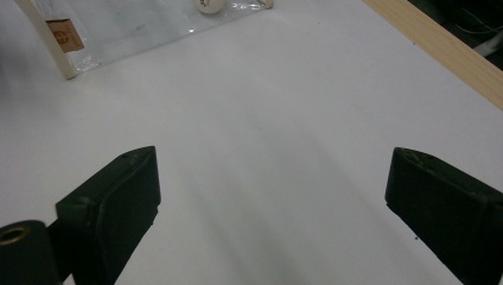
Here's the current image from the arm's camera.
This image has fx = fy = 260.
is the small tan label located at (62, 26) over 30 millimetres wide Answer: no
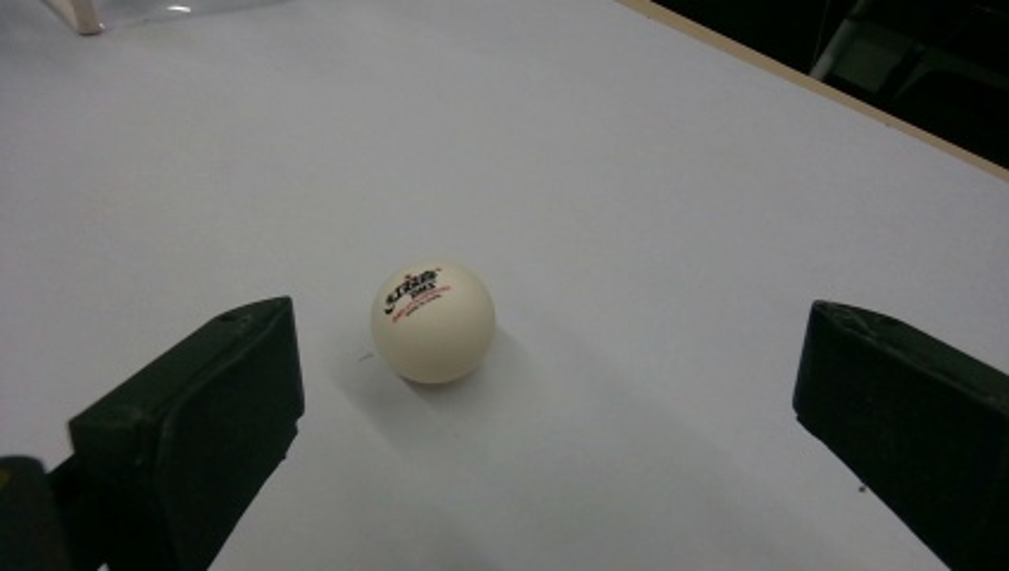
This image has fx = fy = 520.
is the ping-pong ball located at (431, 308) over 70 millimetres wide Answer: no
